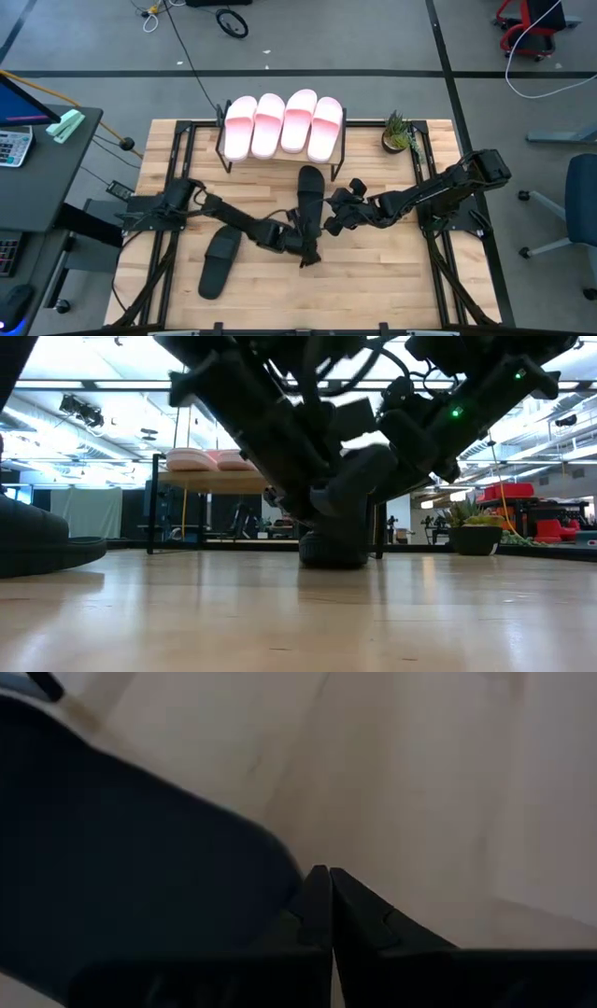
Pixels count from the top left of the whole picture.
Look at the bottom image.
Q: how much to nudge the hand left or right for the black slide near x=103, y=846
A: 10.0 centimeters left
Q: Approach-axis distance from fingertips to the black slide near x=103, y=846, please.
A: around 4.2 centimeters
